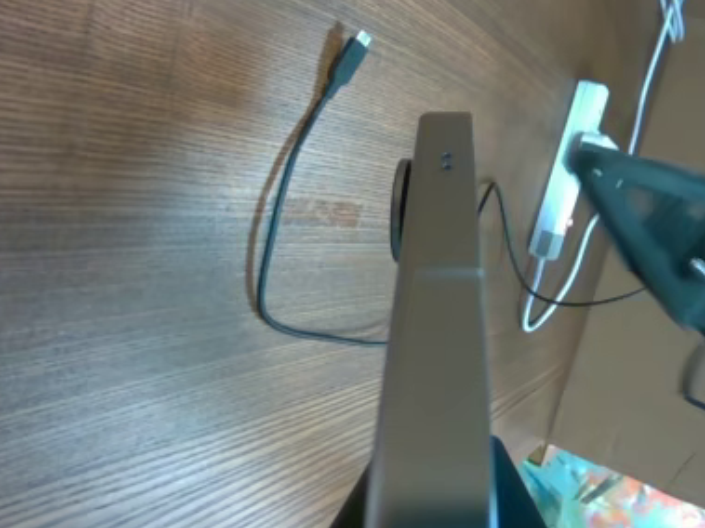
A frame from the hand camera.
the spot at (341, 237) compared to the spot at (199, 335), nearer	the spot at (199, 335)
farther from viewpoint the spot at (598, 413) vs the spot at (131, 350)	the spot at (598, 413)
the spot at (30, 456) camera distance	0.266 m
measured distance the spot at (542, 428) to the spot at (598, 413)	0.110 m
the spot at (700, 255) distance to camera	0.243 m
the spot at (542, 428) camera depth	1.005 m
distance from the spot at (199, 335) to the spot at (131, 350)	0.037 m
